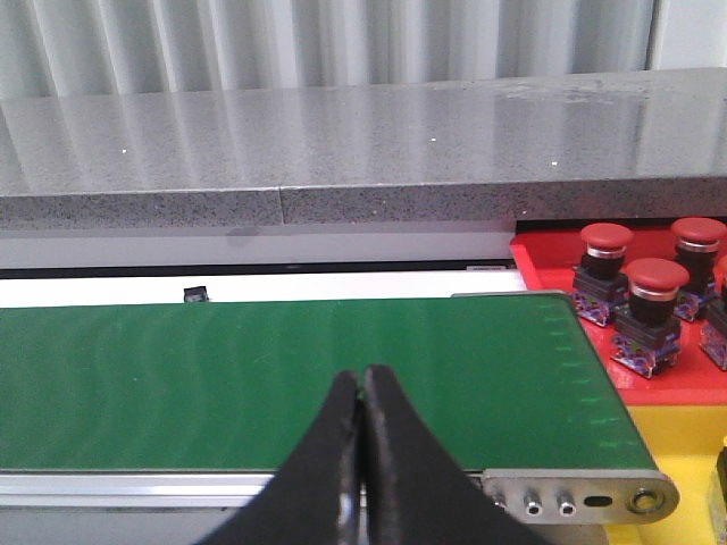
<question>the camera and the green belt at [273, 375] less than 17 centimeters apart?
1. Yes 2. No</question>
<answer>2</answer>
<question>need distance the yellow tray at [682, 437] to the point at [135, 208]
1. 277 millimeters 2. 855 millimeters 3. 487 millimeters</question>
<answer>3</answer>
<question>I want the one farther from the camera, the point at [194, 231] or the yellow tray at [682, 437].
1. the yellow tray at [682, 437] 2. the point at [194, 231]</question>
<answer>2</answer>
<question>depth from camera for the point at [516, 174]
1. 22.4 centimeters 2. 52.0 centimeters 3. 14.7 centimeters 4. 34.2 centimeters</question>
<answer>2</answer>
